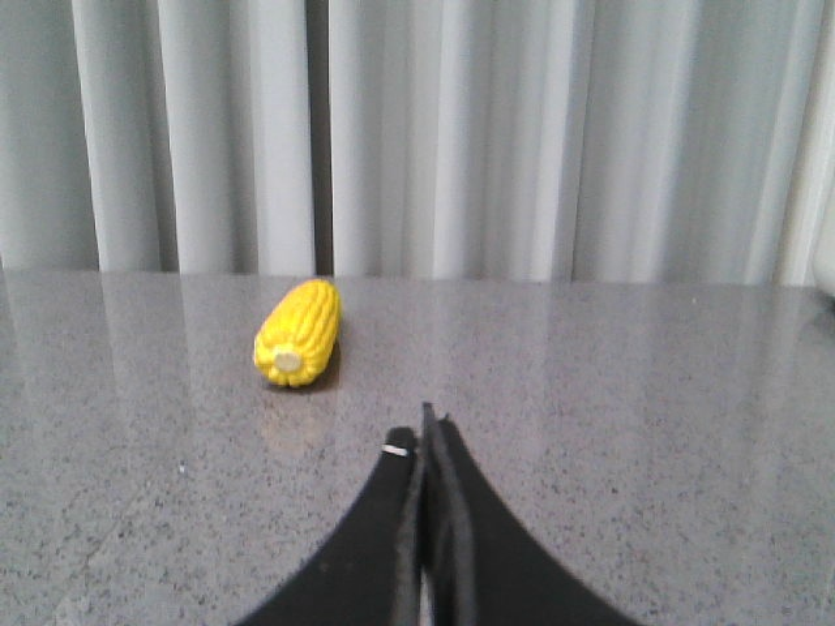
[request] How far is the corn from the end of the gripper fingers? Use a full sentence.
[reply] Distance from the claw tips to the corn is estimated at 0.321 m.
